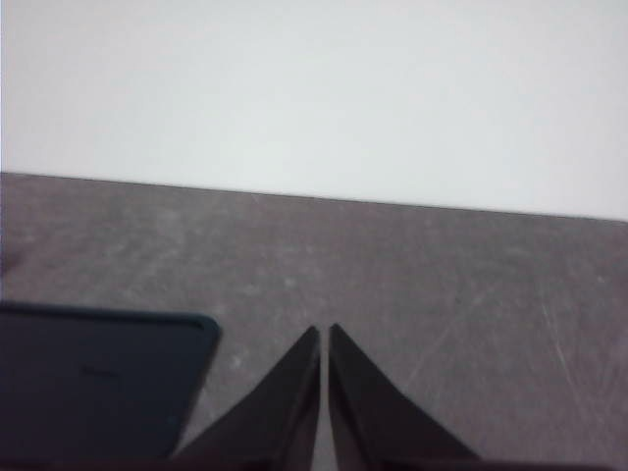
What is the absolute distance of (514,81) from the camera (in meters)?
0.638

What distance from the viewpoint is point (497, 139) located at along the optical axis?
67.5cm

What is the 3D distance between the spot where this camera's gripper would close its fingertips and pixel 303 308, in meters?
0.332

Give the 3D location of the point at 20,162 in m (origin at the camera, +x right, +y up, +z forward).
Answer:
(-0.499, 0.119, 0.735)

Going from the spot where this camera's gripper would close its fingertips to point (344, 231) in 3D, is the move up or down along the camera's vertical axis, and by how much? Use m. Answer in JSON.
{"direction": "up", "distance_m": 0.034}

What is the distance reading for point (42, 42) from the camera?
652 mm

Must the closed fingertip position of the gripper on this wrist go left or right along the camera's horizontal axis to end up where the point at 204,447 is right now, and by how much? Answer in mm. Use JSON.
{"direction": "left", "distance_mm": 19}

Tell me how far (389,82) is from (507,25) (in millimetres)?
173

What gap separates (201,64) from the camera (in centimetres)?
65.2

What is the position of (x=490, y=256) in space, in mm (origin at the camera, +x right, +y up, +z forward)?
(222, -29, 586)

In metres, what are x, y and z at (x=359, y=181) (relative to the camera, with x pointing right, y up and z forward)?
(0.061, 0.087, 0.716)

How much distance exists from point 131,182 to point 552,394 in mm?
665

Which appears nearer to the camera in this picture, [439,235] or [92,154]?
[439,235]

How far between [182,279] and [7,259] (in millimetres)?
200

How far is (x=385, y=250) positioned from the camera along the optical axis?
0.580 meters

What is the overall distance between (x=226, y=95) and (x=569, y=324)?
544 mm

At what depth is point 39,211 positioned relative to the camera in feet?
2.008

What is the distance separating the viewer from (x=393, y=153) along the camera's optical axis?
2.276 ft

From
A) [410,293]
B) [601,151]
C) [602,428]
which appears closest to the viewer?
[602,428]

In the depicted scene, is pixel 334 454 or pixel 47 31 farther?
pixel 47 31

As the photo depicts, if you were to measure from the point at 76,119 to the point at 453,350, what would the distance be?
2.138 ft

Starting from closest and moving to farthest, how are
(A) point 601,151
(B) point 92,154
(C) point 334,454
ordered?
(C) point 334,454, (A) point 601,151, (B) point 92,154

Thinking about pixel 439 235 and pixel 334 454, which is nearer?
pixel 334 454

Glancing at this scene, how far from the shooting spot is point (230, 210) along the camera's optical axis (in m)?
0.661

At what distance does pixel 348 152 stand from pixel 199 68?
0.835 feet

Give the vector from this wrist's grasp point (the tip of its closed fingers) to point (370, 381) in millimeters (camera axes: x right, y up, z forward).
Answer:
(9, 0, -34)

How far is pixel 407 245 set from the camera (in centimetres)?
59.6
